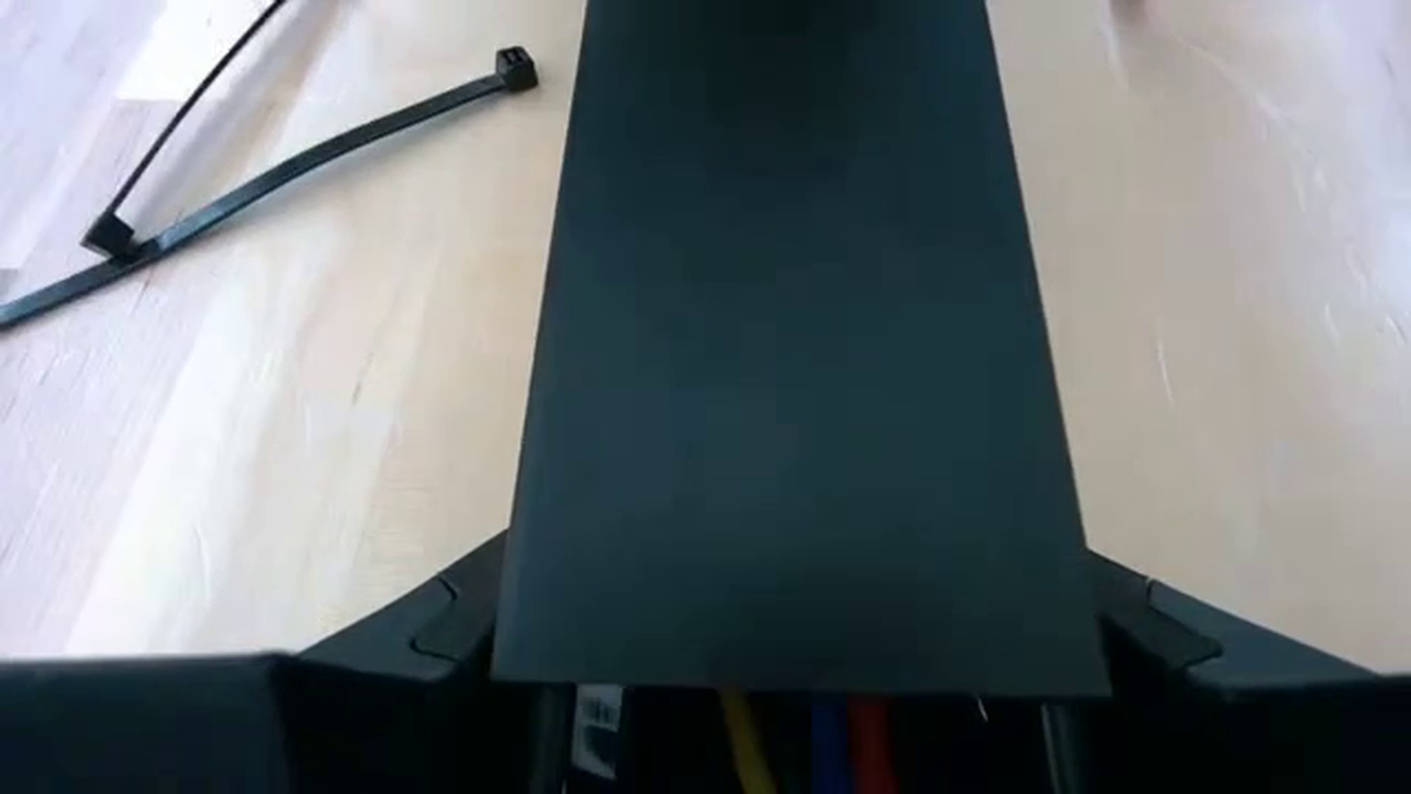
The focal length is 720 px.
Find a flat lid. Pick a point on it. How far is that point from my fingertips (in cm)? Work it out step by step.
Where the fingertips would meet: at (777, 528), depth ≈ 11.0 cm
Flat lid: at (785, 331), depth ≈ 7.5 cm
Forward = object depth − fingertip depth = 7.5 − 11.0 = -3.5 cm
Right of the fingertips ≈ -0.2 cm
Down from the fingertips ≈ -2.7 cm
Straight-line distance = √(forward² + right² + down²) = √((-3.5)² + (-0.2)² + (-2.7)²) = 4.4 cm
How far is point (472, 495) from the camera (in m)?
0.117
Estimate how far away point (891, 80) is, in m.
0.090
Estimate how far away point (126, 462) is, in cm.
12.4
